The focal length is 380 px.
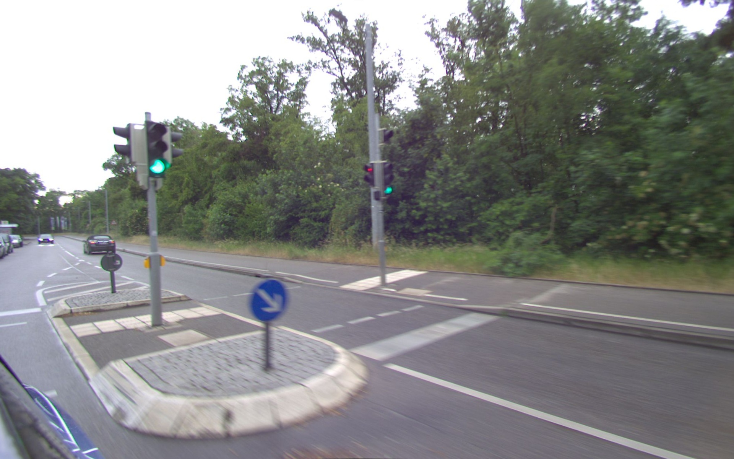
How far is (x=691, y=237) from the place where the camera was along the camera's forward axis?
8827 millimetres

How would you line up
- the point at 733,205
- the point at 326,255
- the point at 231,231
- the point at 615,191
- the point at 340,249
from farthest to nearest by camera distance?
the point at 231,231 > the point at 326,255 > the point at 340,249 > the point at 615,191 > the point at 733,205

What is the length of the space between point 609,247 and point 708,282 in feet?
11.9

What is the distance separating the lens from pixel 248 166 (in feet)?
121

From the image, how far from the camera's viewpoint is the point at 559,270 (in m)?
9.43

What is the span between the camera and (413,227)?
15.9m

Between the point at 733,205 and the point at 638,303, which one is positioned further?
the point at 733,205

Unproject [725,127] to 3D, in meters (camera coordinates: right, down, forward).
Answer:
(8.32, -2.22, 8.70)

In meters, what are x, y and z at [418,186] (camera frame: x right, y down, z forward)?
(2.47, -1.73, 16.45)

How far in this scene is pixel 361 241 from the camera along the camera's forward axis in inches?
641

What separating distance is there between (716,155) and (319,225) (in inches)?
569

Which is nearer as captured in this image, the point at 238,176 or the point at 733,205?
the point at 733,205

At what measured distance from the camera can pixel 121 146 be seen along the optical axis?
5.79m

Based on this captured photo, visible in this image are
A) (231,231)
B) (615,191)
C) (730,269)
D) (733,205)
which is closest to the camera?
(730,269)

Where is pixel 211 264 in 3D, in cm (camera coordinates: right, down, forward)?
(-700, 165, 1785)

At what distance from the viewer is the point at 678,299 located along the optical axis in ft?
22.4

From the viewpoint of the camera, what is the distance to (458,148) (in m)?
21.1

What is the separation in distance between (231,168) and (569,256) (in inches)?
1300

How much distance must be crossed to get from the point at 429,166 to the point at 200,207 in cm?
2549

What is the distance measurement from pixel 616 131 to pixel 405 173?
24.2ft

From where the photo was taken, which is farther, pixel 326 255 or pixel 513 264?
pixel 326 255

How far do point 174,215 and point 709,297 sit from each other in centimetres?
4716

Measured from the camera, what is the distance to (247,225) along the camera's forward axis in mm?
24924
